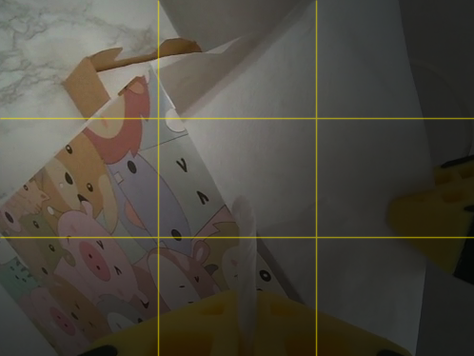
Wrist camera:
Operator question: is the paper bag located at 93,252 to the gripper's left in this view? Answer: yep
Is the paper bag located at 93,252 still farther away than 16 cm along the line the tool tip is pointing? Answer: nope
